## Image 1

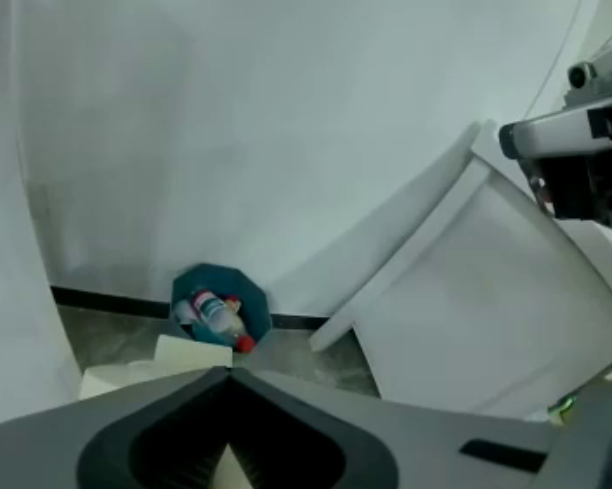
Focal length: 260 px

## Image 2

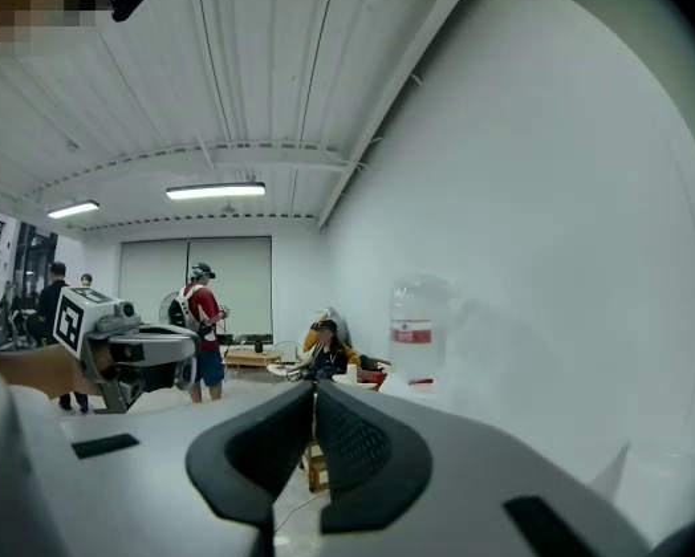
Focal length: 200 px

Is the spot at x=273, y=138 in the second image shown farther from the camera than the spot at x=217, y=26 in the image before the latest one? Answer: Yes
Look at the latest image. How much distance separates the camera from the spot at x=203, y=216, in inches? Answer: 144.7
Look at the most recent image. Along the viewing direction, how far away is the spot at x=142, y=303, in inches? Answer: 127.5
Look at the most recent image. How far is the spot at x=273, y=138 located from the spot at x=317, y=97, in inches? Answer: 28.1
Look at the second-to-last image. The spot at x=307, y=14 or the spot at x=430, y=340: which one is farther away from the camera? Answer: spot at x=430, y=340
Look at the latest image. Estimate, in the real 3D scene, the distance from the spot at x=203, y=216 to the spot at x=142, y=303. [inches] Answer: 100.3
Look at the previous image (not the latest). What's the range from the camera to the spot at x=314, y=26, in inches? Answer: 12.5
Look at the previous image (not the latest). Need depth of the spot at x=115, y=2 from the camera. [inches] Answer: 7.7
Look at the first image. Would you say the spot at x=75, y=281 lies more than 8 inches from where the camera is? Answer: Yes
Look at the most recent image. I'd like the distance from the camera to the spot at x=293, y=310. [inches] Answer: 154.9
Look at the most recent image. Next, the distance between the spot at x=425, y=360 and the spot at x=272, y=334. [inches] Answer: 142.4
